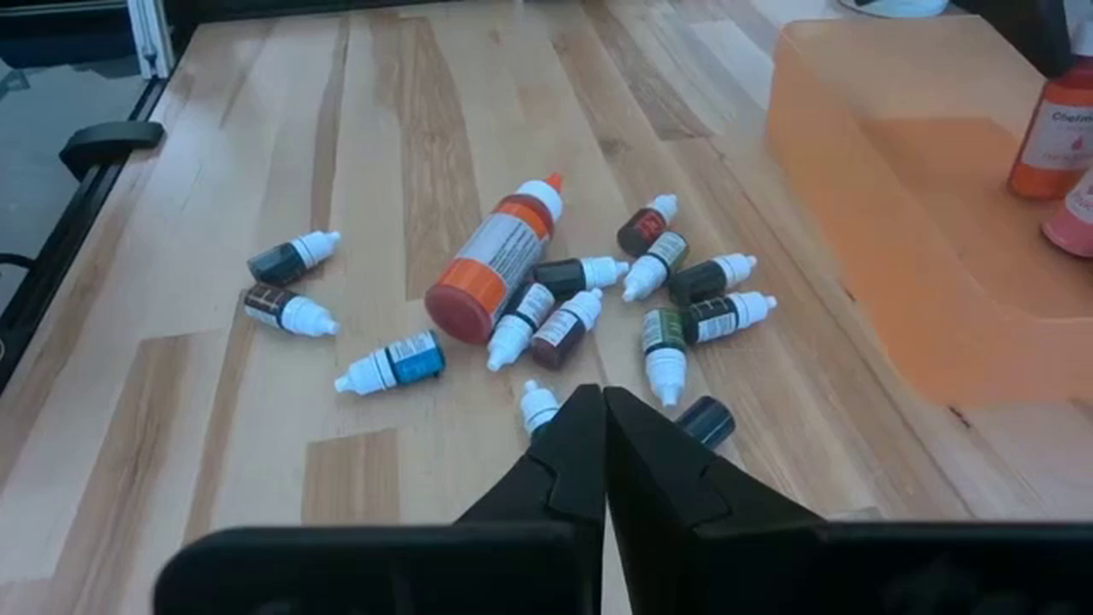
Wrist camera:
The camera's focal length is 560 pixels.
### Which horizontal direction does the small food coloring vial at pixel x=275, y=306 take toward the larger red-orange bottle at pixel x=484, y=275 in this image, right or left?
Right

### Check this for me: is the larger red-orange bottle wider than 1 centimeter?
Yes

